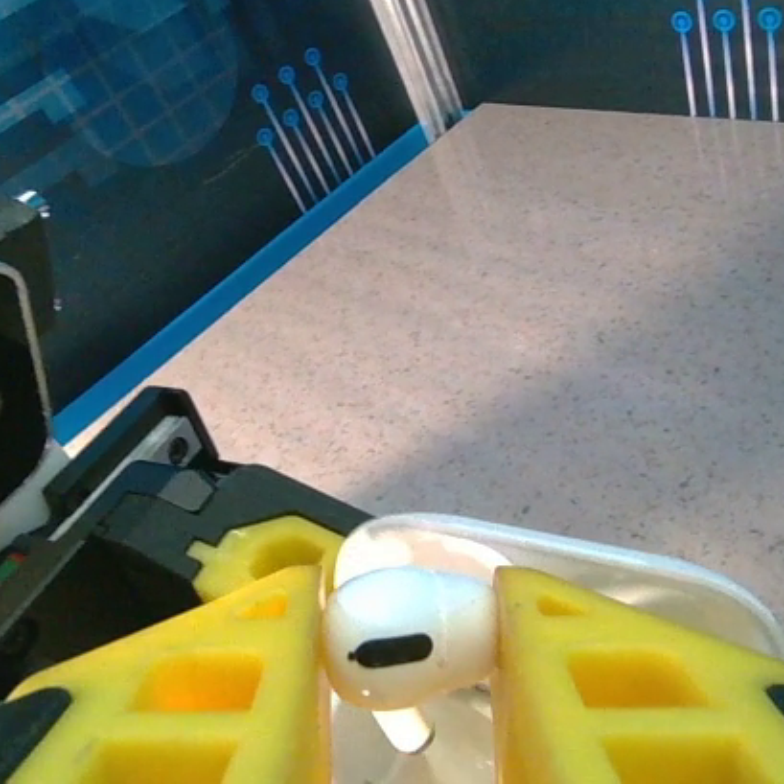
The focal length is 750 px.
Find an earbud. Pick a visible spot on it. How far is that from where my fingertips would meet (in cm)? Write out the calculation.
Where the fingertips would meet: pixel (412, 610), depth ≈ 9.3 cm
Earbud: pixel (409, 631), depth ≈ 7.8 cm
Forward = object depth − fingertip depth = 7.8 − 9.3 = -1.5 cm
Right of the fingertips ≈ -0.1 cm
Down from the fingertips ≈ -0.3 cm
Straight-line distance = √(forward² + right² + down²) = √((-1.5)² + (-0.1)² + (-0.3)²) = 1.5 cm
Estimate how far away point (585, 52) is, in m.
0.71
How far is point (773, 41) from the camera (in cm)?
57.5
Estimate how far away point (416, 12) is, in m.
0.82
